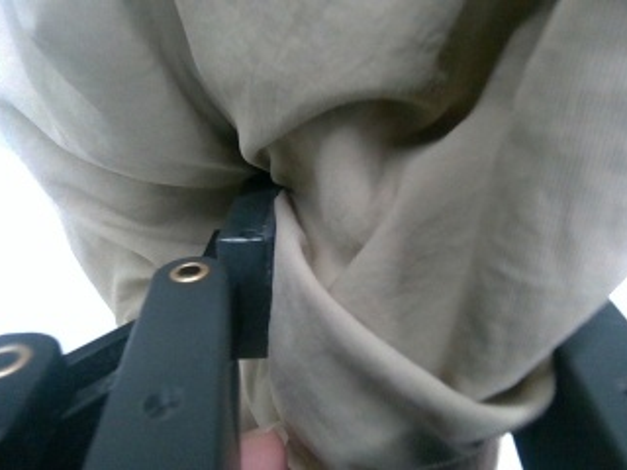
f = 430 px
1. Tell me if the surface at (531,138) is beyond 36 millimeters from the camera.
Yes.
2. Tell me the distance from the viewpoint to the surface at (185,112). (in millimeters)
92 millimeters.
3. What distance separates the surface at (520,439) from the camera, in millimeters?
68 millimeters.
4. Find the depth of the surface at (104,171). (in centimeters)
10.8 centimeters.
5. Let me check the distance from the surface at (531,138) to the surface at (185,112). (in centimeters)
6.9 centimeters.
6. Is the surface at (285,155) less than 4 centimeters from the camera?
No.
